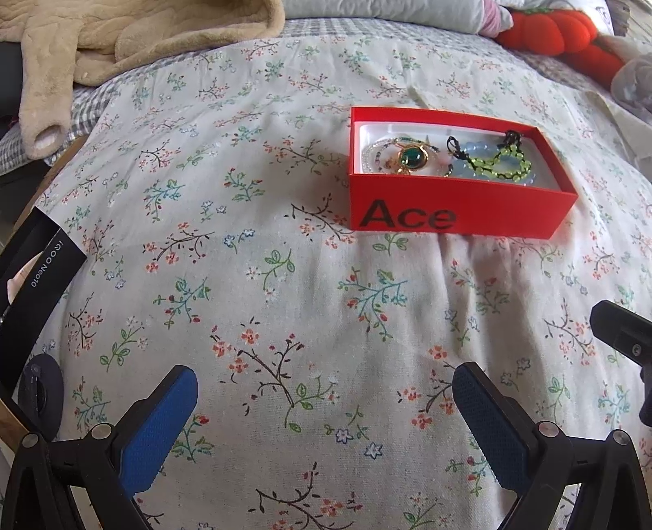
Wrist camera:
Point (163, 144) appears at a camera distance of 0.30 metres.
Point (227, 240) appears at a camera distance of 0.22 metres.
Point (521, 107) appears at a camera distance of 0.36 metres.
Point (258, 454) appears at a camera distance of 0.14 metres.
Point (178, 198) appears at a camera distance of 0.25 metres.
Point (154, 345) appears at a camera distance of 0.18 metres.
